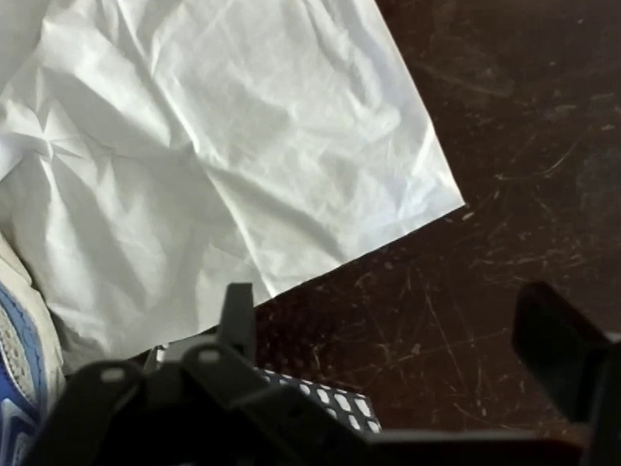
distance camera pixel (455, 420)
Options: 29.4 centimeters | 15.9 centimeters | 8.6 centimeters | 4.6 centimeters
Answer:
29.4 centimeters
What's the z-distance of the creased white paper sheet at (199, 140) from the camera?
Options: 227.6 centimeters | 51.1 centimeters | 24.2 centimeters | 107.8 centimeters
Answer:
24.2 centimeters
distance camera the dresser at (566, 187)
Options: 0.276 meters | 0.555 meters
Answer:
0.276 meters
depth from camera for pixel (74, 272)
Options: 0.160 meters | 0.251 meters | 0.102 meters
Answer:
0.251 meters
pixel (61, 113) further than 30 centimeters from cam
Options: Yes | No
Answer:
No
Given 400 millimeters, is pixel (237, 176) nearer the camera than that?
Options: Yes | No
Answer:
Yes
